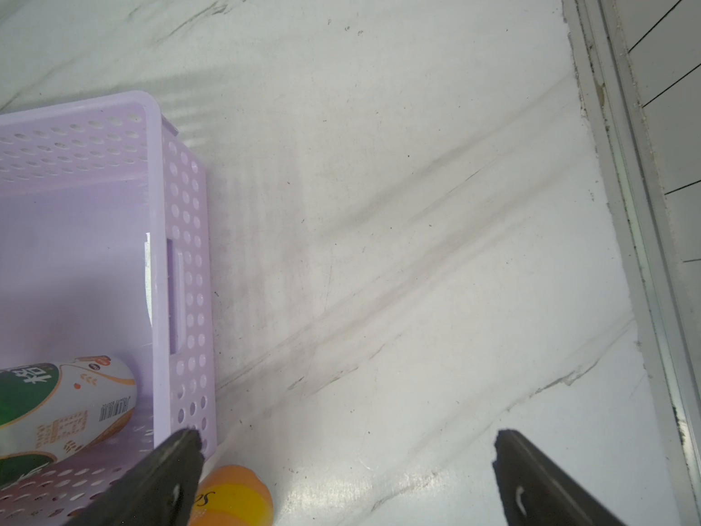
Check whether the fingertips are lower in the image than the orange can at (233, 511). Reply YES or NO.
NO.
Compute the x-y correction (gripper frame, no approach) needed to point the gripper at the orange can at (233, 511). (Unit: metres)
Shift 0.076 metres left and 0.133 metres down.
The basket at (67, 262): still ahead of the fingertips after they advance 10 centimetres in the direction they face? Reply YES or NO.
YES
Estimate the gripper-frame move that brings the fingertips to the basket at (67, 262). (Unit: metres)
Go 0.261 metres left, 0.030 metres down and 0.191 metres forward.
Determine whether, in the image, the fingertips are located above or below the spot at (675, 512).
In the image, the fingertips are above the spot at (675, 512).
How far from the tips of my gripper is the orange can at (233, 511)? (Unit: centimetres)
16.1 centimetres in a straight line.
